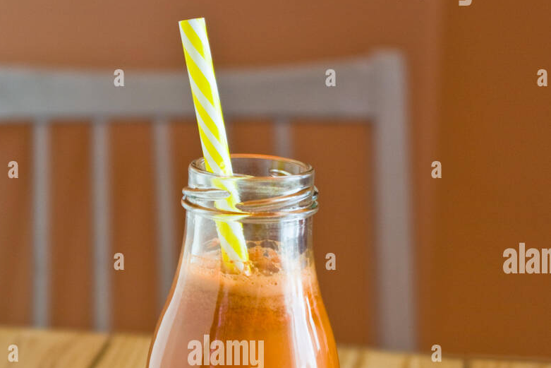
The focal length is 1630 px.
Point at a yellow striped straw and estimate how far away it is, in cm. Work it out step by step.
Location: (212, 131)
Opposite edges: (190, 19), (239, 270)
Span in the image = √((239 - 190)² + (270 - 19)²) = 256 px
True span ≈ 8.4 cm
Distance = focal length × true span / span in the image = 1630 × 8.4 / 256 = 53.5 cm
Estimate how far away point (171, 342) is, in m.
0.55
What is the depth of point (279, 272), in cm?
54.2
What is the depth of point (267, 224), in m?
0.54
